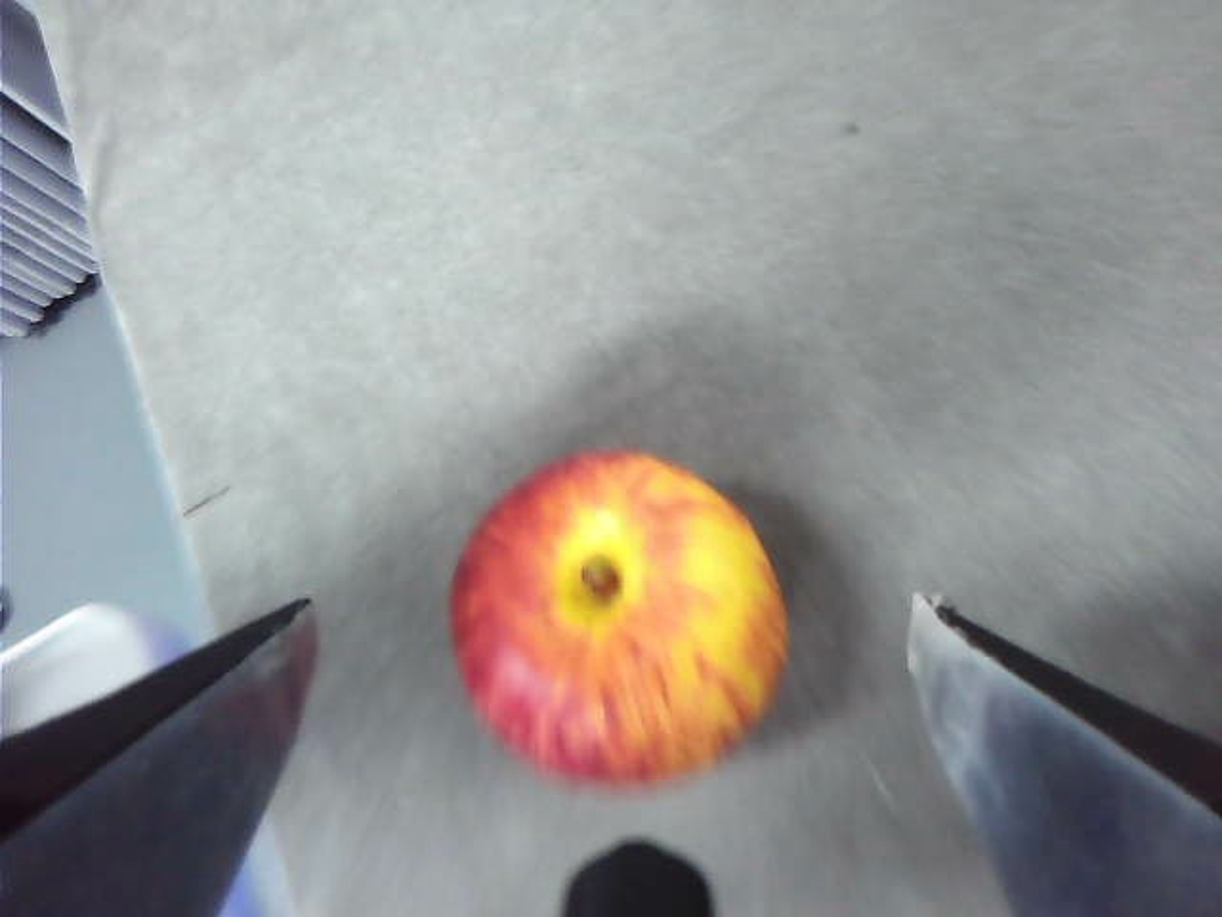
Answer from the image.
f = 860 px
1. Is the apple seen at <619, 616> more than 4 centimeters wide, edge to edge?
yes
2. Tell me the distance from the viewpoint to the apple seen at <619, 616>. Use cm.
17.4 centimeters
